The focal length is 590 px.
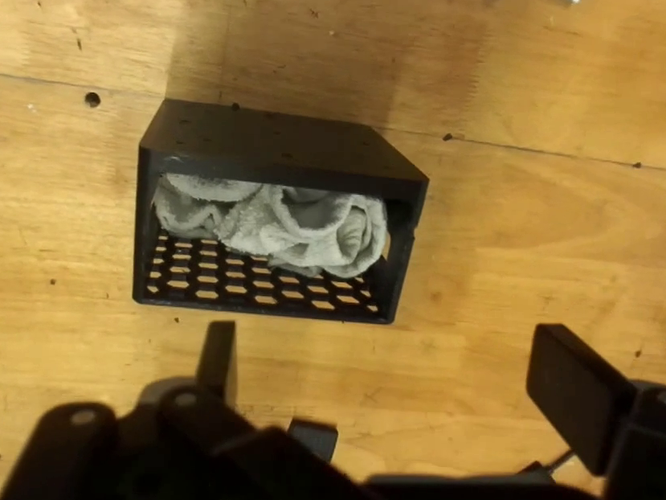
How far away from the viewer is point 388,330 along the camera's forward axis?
471 mm

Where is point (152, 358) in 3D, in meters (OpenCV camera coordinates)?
(-0.141, 0.085, 0.446)

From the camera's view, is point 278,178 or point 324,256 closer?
point 278,178

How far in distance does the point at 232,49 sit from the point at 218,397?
0.985ft

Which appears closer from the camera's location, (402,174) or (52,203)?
(402,174)

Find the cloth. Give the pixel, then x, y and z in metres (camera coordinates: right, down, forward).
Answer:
(253,222), at (-0.043, -0.015, 0.311)

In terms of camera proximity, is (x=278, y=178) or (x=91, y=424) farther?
(x=278, y=178)

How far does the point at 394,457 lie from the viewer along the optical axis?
526 millimetres

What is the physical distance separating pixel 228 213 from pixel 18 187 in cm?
16.3

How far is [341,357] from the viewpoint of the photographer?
0.475 metres

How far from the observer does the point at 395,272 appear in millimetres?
303

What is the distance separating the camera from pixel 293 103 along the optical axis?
38.9 cm

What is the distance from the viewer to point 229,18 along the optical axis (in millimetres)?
362

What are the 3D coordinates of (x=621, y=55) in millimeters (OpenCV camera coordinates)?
(190, -129, 415)

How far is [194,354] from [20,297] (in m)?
0.135

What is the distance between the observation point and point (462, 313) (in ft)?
1.561

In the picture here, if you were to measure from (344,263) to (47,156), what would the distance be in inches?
8.38

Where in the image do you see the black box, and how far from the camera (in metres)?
(274, 149), 0.293 metres

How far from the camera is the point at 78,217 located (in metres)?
0.393
